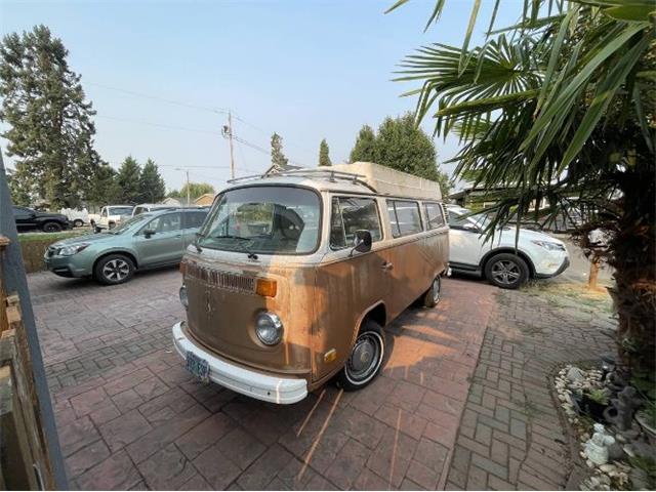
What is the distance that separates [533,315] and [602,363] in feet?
6.64

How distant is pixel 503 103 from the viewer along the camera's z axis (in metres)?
2.18

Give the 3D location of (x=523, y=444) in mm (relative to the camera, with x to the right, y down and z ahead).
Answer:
(1607, 1632, 2330)

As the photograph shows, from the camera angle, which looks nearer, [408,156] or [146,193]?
[408,156]

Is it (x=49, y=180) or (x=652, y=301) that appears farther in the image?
(x=49, y=180)

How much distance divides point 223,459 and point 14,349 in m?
1.66

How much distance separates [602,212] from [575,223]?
1.02 feet

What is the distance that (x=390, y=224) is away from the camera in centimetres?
328

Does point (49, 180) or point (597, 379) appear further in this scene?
point (49, 180)

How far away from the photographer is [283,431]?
243cm

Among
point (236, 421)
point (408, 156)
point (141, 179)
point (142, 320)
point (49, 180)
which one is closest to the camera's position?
point (236, 421)

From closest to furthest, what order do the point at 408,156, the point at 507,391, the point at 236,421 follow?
the point at 236,421, the point at 507,391, the point at 408,156

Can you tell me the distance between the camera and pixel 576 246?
292cm

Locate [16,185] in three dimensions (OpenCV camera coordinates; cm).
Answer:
(-2757, -541, 2509)

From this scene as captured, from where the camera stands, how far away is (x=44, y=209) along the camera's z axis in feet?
82.8

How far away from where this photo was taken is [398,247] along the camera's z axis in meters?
3.37

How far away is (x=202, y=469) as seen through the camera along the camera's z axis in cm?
208

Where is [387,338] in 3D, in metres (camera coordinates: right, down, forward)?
(0.87, 1.34, 4.09)

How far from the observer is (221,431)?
2420 mm

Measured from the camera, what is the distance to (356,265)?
258 cm

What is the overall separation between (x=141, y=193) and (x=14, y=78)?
1777cm

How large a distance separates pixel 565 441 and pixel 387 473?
158 centimetres

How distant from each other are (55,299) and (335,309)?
251 inches
